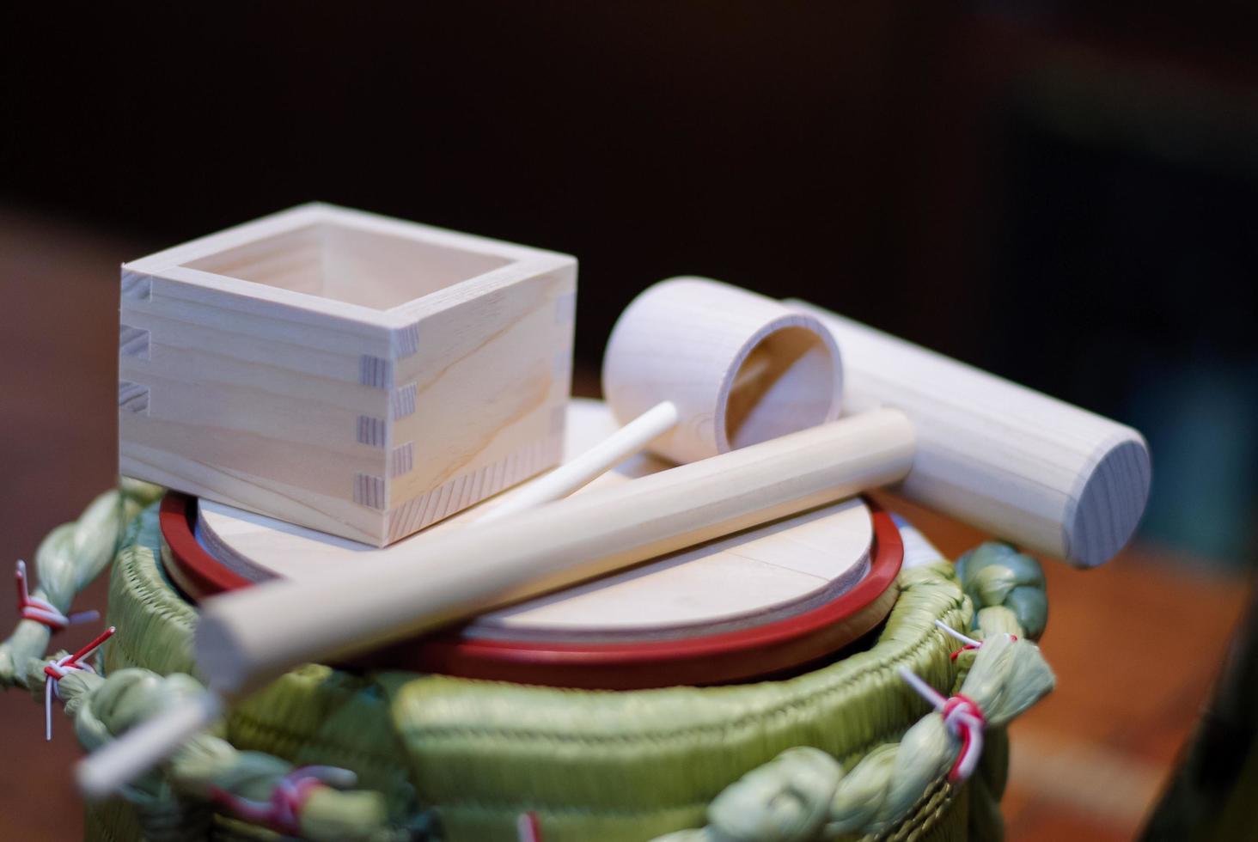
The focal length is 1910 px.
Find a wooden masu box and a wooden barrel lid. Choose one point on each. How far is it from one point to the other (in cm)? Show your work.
Wooden masu box: pixel (345, 370), depth ≈ 45.1 cm
Wooden barrel lid: pixel (615, 612), depth ≈ 43.7 cm
Difference across the image ≈ 8.5 cm
Depth difference = 45.1 − 43.7 = 1.4 cm
Total distance = √(difference across the image² + depth difference²) = √(8.5² + 1.4²) = 8.6 cm
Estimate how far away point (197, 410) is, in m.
0.473
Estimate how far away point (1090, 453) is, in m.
0.504
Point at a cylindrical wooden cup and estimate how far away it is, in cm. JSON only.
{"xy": [721, 368], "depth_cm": 50.9}
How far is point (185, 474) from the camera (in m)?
0.480
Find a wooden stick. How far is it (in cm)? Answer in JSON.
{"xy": [542, 552], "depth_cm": 43.2}
